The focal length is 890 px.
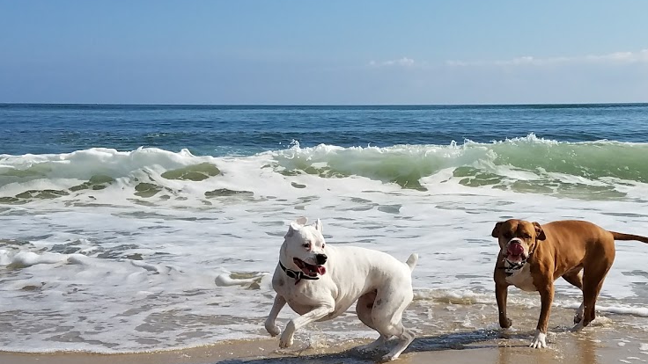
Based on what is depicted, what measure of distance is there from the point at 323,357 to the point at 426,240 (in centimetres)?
431

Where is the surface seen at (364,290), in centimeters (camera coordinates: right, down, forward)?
(24, 63, 512)

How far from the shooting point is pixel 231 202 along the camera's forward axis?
14.4 m

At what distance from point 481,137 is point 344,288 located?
2482cm

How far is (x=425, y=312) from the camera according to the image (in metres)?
6.33

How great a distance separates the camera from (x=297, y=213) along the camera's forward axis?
1253cm

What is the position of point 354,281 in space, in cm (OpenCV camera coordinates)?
(18, 57, 503)

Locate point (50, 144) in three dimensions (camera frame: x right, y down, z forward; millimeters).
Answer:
(-7922, -1081, 26766)

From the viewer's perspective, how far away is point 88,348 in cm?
548

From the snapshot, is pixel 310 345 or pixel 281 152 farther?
pixel 281 152

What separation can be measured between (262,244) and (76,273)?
6.92 feet

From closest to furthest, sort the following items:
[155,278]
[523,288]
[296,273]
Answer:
[296,273], [523,288], [155,278]

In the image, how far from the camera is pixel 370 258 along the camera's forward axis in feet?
16.8

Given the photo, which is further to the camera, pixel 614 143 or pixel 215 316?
pixel 614 143

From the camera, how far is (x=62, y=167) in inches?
671

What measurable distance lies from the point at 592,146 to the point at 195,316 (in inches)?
617

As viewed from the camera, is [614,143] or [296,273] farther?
[614,143]

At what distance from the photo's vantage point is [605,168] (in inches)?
718

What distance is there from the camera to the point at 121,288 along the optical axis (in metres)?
7.25

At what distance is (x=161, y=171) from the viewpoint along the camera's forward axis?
54.4ft

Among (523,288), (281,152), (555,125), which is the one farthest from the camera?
(555,125)

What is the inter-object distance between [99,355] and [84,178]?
1171cm

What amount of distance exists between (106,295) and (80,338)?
4.14ft
